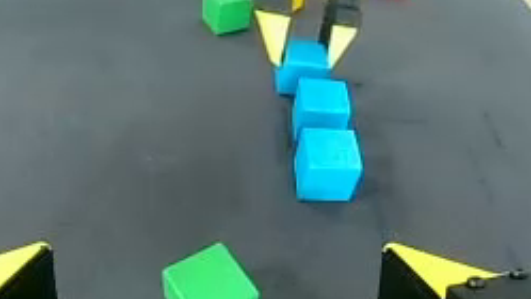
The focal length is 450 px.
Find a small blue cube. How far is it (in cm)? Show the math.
Location: (327, 152)
Edges: (328, 131), (328, 199)
Apparent size = 199 - 131 = 68 px
Actual size ≈ 3.8 cm
Depth = focal length * actual size / apparent size = 450 * 3.8 / 68 = 25.1 cm
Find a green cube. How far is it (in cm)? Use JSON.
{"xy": [207, 289], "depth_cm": 17.0}
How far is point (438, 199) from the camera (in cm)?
25.1
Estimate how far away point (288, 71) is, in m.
0.31
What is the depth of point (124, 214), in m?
0.23
